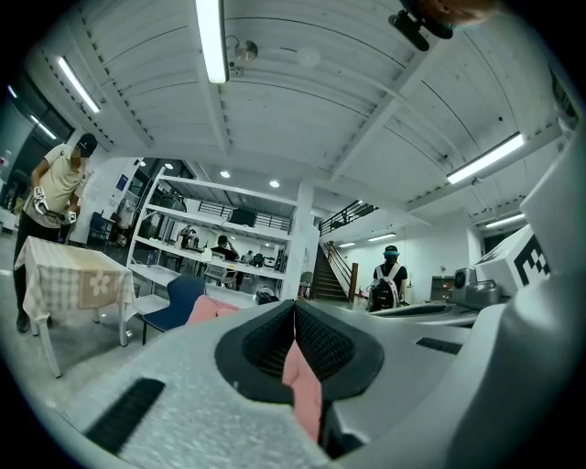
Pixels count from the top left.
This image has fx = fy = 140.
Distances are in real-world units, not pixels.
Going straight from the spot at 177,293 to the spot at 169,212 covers 0.90 metres.
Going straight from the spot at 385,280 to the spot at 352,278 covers 3.05 metres.
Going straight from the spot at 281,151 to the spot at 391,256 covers 2.23 metres.
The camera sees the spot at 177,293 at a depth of 1.05 metres.
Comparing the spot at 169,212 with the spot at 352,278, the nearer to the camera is the spot at 169,212.
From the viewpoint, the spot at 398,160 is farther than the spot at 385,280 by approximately 0.42 metres.
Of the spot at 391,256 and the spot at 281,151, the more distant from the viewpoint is the spot at 281,151.
